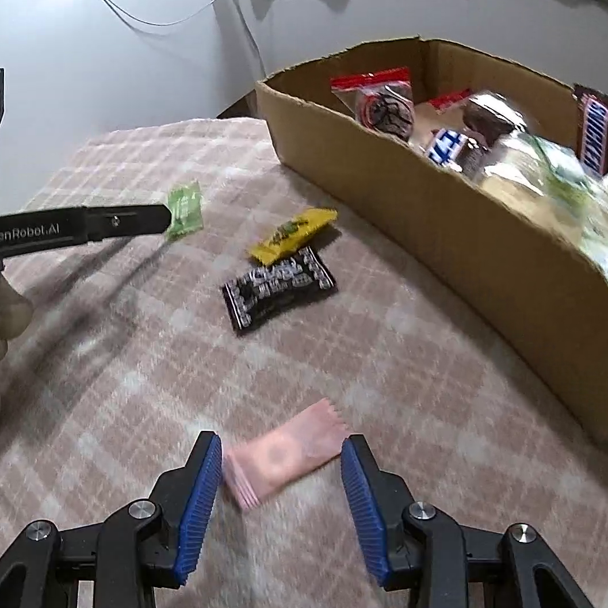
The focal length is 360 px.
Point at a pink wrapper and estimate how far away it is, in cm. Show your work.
Location: (285, 454)
Opposite edges: (225, 485), (339, 415)
Apparent size = sqrt((339 - 225)^2 + (485 - 415)^2) = 134 px
True size: about 5.1 cm
Distance from the camera = focal length * true size / apparent size = 360 * 5.1 / 134 = 13.7 cm
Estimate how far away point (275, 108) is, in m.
0.16
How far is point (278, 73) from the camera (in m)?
0.17
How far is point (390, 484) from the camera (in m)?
0.09
